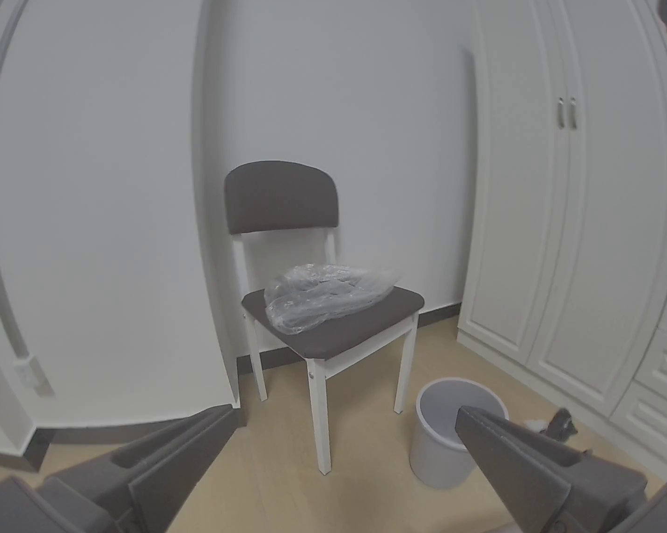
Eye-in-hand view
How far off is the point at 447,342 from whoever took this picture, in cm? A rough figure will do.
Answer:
115
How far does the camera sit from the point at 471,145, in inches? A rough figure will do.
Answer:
45
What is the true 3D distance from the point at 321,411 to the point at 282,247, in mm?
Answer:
604
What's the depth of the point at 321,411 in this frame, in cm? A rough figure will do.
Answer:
46
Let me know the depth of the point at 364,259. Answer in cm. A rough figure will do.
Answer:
106
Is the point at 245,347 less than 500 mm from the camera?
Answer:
no
